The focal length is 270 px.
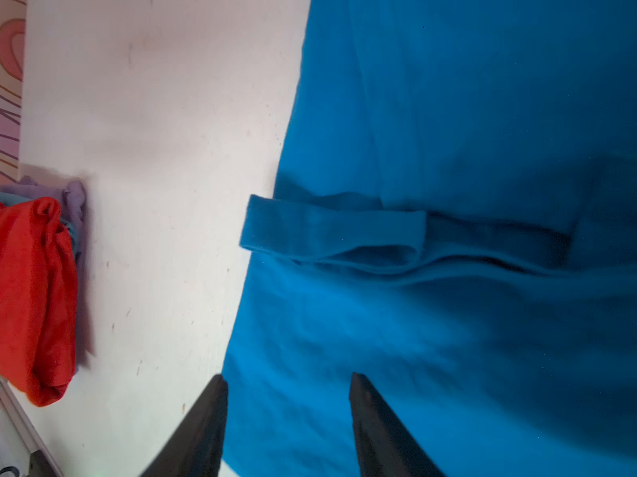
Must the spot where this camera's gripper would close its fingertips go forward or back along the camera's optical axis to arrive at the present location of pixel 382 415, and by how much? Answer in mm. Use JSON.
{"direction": "back", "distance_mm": 19}

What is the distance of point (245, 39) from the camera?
0.614 feet

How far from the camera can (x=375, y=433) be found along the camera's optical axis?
73 millimetres

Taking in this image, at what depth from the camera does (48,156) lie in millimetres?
337

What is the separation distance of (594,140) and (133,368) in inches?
14.21

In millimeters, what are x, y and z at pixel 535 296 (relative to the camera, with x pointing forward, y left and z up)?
(121, -87, -22)

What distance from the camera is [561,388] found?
0.392 ft

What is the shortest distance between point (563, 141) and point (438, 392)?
111mm

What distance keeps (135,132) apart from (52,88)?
22.7 cm

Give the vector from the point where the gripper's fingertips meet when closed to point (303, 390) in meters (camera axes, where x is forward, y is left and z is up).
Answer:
(0.056, -0.004, -0.029)

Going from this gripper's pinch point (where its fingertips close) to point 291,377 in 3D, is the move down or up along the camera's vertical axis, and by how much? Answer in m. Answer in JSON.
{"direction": "down", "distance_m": 0.024}

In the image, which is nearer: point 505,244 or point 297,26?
point 505,244

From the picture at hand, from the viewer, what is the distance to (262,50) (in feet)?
0.59

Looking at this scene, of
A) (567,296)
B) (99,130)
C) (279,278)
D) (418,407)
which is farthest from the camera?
(99,130)

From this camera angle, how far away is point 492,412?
0.13 m

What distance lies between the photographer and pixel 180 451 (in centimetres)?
5.9

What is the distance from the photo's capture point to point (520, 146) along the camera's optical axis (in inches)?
4.68

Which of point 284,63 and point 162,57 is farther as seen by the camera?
point 162,57

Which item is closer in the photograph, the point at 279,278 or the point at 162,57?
the point at 279,278

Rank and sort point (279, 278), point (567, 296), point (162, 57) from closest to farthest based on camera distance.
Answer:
point (567, 296) < point (279, 278) < point (162, 57)

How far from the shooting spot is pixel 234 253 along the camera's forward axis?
193 millimetres

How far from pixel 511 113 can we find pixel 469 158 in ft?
0.07

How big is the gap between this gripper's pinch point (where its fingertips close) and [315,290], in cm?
6.2

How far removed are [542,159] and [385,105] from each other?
0.07 meters

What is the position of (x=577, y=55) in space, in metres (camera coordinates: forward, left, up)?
(0.110, -0.093, 0.063)

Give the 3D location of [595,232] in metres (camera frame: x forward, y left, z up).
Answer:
(0.111, -0.100, 0.002)

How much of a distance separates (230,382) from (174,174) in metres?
0.17
